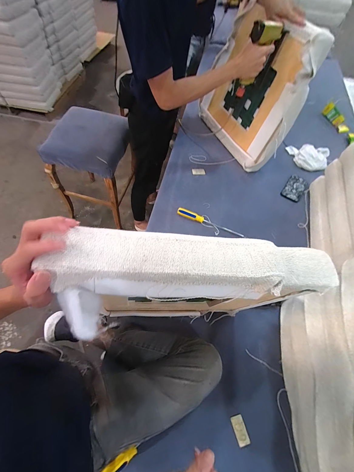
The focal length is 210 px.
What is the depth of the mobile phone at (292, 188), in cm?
97.4
